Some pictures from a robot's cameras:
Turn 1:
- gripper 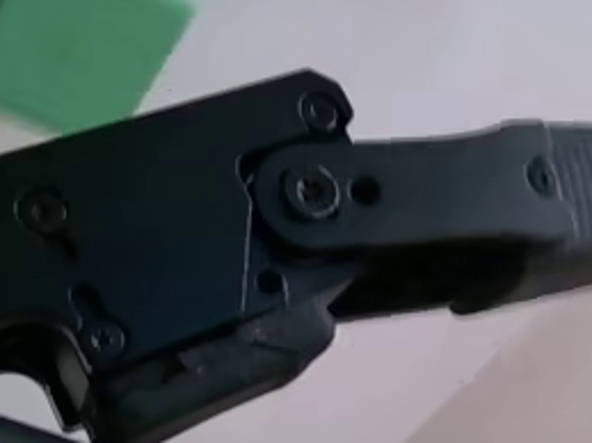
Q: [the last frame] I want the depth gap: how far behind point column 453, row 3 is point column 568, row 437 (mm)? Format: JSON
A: {"estimate_mm": 256}
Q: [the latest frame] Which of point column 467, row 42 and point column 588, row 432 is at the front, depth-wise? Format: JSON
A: {"estimate": "point column 467, row 42"}
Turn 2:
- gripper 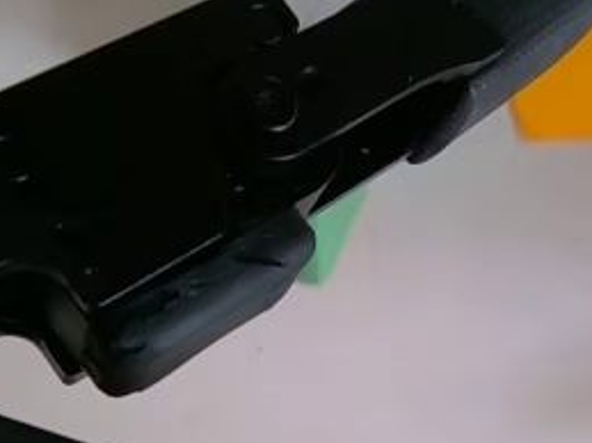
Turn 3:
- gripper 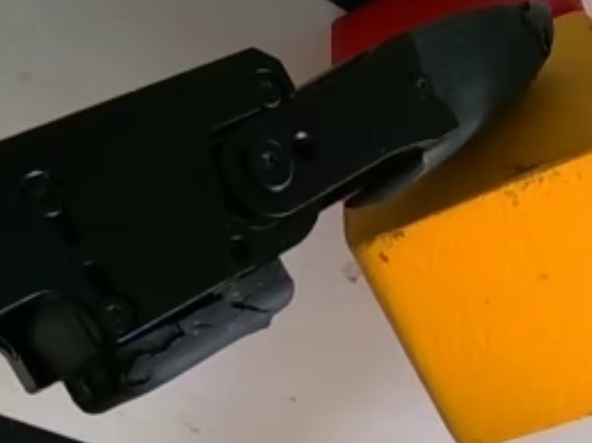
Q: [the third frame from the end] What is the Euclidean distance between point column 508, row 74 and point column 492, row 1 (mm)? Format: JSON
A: {"estimate_mm": 50}
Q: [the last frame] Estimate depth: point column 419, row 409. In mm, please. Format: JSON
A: {"estimate_mm": 280}
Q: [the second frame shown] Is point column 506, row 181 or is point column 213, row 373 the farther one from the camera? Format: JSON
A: {"estimate": "point column 213, row 373"}
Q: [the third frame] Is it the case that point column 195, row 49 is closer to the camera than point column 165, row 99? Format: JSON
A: {"estimate": false}
